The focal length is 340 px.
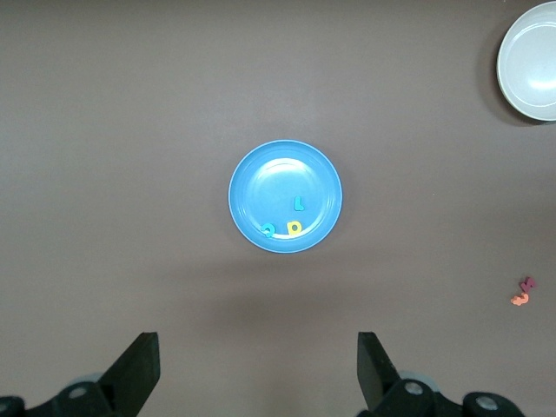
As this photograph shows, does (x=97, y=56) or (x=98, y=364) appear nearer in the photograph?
(x=97, y=56)

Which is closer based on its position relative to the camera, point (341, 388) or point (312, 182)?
point (312, 182)

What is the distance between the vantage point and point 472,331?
2.101 feet

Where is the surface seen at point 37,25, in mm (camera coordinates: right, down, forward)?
(-407, -313, 561)

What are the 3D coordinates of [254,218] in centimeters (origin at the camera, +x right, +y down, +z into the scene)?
(-4.7, 1.1, 59.8)

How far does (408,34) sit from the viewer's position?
0.58m

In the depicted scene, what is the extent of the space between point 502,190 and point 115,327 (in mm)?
758

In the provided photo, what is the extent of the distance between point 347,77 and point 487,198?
341 millimetres

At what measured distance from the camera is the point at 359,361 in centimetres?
14.5

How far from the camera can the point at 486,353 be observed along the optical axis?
0.65 metres

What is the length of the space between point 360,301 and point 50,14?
0.73 meters

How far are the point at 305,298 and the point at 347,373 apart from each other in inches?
6.74

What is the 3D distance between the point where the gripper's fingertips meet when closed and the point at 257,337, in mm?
494

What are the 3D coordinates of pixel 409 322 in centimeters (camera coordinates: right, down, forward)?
(24.4, 20.9, 63.4)

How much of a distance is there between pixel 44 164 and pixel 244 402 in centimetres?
56.7

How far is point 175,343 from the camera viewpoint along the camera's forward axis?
0.62m

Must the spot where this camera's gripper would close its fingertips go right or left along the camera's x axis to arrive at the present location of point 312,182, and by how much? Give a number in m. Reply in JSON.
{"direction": "right", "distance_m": 0.066}

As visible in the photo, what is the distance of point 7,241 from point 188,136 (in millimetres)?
374

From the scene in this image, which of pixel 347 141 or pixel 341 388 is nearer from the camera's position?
pixel 347 141

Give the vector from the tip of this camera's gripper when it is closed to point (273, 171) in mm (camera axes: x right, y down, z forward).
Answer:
(-3, -134, 431)

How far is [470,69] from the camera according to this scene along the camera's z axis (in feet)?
1.94

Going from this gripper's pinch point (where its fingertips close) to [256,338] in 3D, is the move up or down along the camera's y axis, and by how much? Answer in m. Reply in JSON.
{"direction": "down", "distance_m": 0.173}

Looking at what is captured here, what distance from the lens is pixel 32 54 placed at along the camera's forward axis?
0.56 meters

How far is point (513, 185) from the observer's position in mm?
618

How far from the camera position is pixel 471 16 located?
582 millimetres
